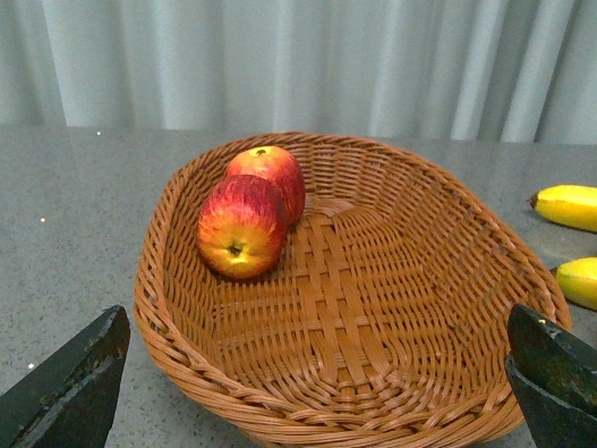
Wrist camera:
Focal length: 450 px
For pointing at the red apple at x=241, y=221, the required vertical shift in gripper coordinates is down.
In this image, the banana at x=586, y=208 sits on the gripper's right.
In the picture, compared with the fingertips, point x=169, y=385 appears lower.
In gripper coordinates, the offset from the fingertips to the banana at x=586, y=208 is 28.8 cm right, 13.3 cm down and 29.0 cm forward.
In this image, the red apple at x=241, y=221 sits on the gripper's left.
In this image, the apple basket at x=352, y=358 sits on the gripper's right.
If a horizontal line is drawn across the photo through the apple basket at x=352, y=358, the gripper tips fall above it.
